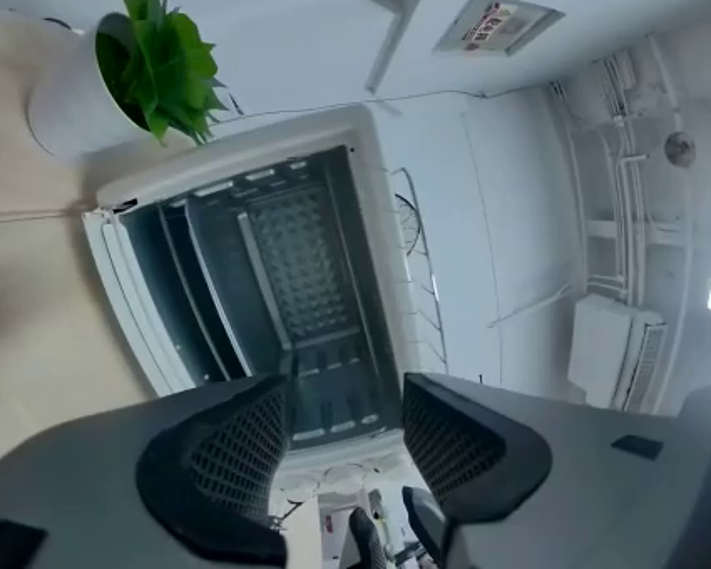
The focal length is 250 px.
How much farther from the camera is pixel [457, 194] than pixel [337, 268] in inches? Round it. Answer in a sentence.
The depth gap between pixel [337, 268] and the farther pixel [457, 194] is 46 in.

how far away is pixel [293, 96] from the camera in this shot
I need it in inches. Round it. Answer in a sentence.
Relative to the camera, pixel [293, 96] sits at a depth of 47 in.

Tell me how far into the scene pixel [271, 342] sits, measured from the camera. I need it in inches. Round it. Answer in a sentence.
The range from the camera to pixel [271, 342] is 18 in.

i need the depth for pixel [440, 256]
I need it in inches. Round it. Answer in a sentence.
The depth of pixel [440, 256] is 69 in.

